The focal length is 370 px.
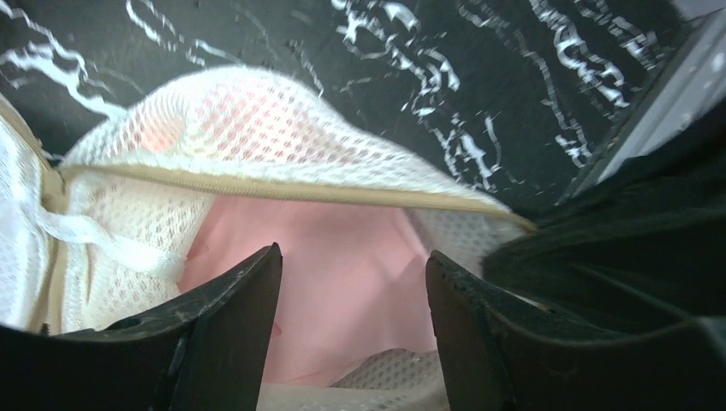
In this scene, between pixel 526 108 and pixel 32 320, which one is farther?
pixel 526 108

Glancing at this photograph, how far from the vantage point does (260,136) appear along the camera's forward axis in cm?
13.2

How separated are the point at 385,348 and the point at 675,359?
0.145 m

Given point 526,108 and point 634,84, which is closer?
point 526,108

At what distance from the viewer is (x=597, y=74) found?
1.024ft

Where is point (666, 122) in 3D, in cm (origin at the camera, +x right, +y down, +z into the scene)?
(28.7, -8.1, 33.8)

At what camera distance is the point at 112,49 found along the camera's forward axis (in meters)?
0.210

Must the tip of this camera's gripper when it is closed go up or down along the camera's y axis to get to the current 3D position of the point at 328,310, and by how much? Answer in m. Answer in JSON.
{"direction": "down", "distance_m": 0.028}

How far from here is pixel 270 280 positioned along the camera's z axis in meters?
0.136

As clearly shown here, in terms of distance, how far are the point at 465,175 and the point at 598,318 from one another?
0.167 metres

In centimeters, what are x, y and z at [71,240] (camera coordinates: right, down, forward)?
(-11.6, 1.3, 14.9)

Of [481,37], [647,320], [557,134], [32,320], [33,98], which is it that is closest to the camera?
[647,320]

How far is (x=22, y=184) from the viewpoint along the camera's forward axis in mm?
148

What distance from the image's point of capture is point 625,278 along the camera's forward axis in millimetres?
108

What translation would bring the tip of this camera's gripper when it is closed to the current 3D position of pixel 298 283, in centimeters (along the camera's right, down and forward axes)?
(-2.5, 1.5, 2.0)

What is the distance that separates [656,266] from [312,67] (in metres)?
0.211

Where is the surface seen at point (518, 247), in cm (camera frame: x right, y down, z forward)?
(5.7, 1.4, 13.0)

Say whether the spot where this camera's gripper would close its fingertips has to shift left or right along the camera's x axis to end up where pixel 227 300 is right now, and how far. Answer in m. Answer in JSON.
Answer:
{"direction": "left", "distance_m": 0.030}

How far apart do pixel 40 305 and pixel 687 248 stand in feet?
0.726

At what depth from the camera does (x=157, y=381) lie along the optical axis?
2.37 inches

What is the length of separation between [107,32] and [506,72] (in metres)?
0.270

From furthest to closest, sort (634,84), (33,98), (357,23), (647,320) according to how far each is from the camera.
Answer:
(634,84) → (357,23) → (33,98) → (647,320)

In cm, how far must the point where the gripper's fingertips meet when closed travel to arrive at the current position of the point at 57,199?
12.6

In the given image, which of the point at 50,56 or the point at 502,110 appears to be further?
the point at 502,110

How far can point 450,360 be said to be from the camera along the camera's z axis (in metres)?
0.109

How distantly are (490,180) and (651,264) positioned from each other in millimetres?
191

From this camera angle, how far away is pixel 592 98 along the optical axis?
31.1 cm
